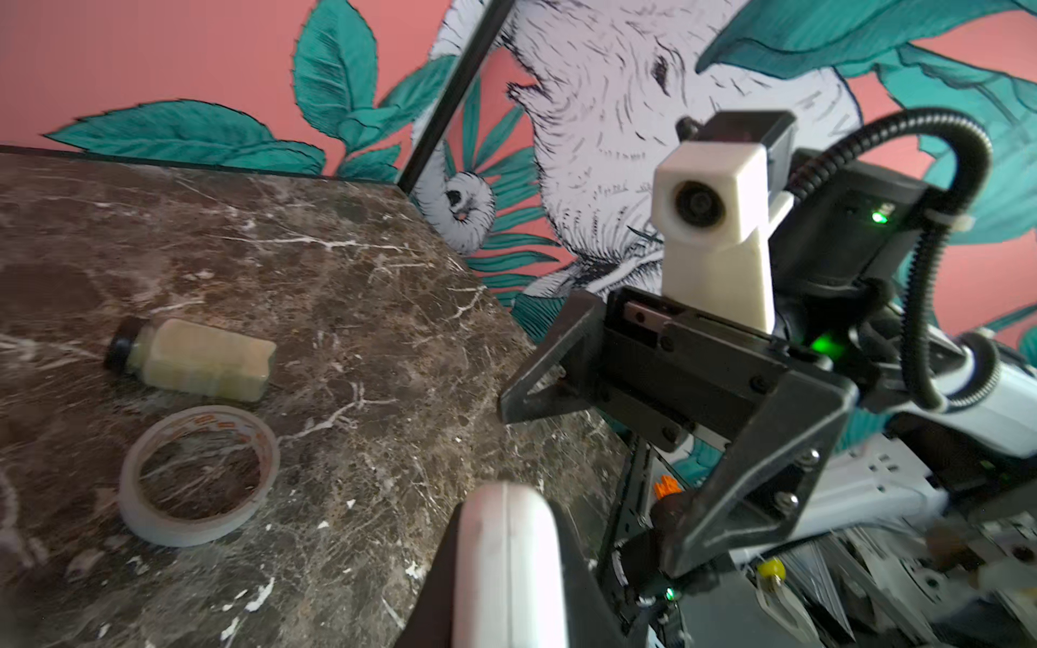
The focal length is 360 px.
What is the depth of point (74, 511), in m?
0.233
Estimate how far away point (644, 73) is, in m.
0.617
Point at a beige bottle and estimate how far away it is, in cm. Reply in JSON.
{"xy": [181, 356], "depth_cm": 29.0}
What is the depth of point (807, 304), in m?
0.217
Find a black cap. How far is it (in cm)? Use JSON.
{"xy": [131, 325], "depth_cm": 28.3}
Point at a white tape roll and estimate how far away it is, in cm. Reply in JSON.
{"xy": [163, 530], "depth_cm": 23.7}
